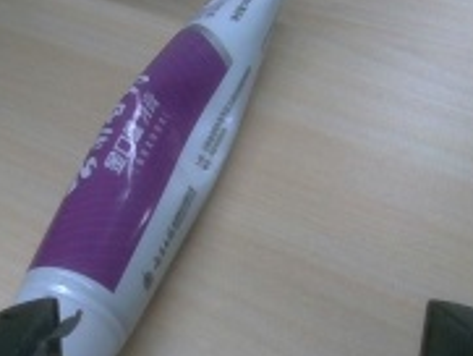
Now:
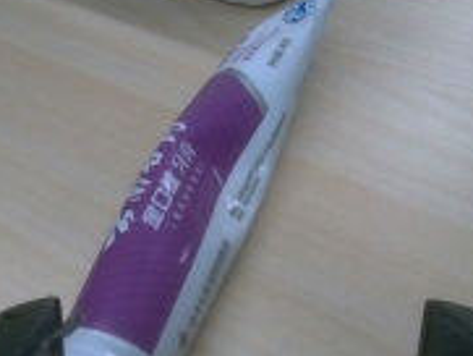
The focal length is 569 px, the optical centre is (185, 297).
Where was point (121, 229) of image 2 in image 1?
[84, 174]
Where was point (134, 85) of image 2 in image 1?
[103, 52]
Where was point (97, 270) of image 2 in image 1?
[60, 214]
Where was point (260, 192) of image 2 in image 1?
[226, 143]
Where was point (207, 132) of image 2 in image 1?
[171, 84]
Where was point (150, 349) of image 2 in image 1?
[113, 286]
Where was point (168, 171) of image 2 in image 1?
[131, 120]
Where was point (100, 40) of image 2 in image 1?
[69, 13]
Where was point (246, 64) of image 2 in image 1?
[210, 19]
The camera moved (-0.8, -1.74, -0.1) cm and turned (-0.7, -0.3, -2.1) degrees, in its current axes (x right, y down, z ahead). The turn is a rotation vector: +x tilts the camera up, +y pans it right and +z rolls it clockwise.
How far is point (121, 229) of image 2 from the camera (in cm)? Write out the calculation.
In image 1: (84, 174)
Lens distortion: small
With the camera's turn undone = (84, 174) rotated by (0.7, 0.3, 2.1) degrees = (92, 163)
Shift in y = 163 - 229 = -66 px
Pixels from centre = 163 - 297 = -134 px
Depth = (focal length * move down - pixels from centre * move ahead) / shift = (569 * (-1.74) - (-134) * (-0.1)) / (-66) = (-990.06 - 13.4) / (-66) = -1003.46 / (-66) = 15.2 cm
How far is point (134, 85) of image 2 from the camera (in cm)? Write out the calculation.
In image 1: (103, 52)
Lens distortion: small
With the camera's turn undone = (103, 52) rotated by (0.7, 0.3, 2.1) degrees = (115, 41)
Shift in y = 41 - 85 = -44 px
Pixels from centre = 41 - 297 = -256 px
Depth = (focal length * move down - pixels from centre * move ahead) / shift = (569 * (-1.74) - (-256) * (-0.1)) / (-44) = (-990.06 - 25.6) / (-44) = -1015.66 / (-44) = 23.1 cm
